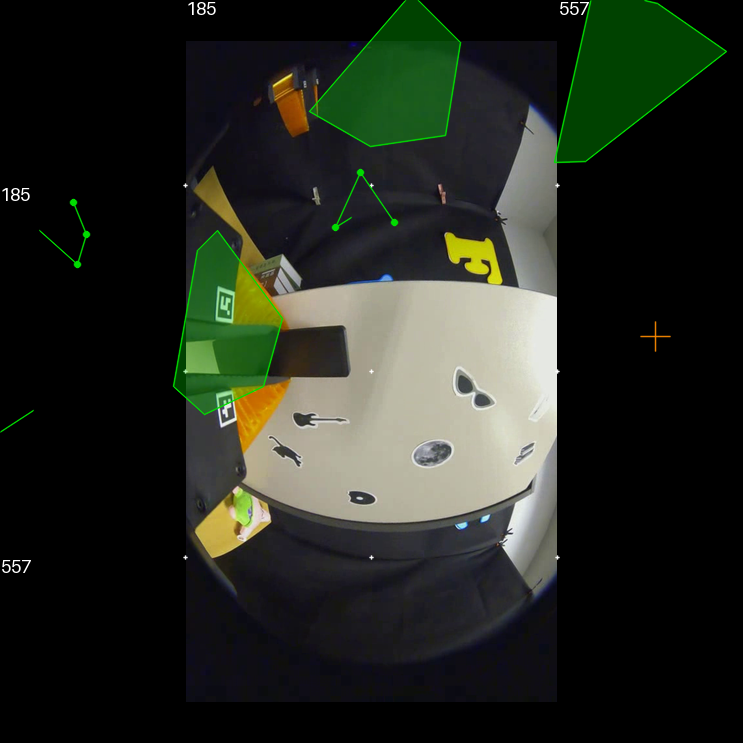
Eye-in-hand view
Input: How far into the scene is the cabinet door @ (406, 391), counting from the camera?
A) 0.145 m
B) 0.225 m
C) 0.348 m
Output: A
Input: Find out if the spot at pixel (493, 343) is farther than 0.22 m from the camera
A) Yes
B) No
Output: B
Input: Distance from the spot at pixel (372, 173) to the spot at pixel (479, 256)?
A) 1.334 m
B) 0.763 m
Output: B
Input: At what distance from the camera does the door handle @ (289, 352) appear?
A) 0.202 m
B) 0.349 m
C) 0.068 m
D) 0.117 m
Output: D
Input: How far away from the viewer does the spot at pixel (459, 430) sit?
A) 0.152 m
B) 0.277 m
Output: A
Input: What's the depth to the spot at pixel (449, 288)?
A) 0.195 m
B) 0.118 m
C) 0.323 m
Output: B
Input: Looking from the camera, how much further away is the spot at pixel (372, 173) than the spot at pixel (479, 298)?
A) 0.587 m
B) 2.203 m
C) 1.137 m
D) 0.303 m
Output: A
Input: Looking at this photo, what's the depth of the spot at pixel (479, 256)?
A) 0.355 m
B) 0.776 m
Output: B
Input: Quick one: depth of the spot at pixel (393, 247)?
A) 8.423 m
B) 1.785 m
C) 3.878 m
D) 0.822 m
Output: D
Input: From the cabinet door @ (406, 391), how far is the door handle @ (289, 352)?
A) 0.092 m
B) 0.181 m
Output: A
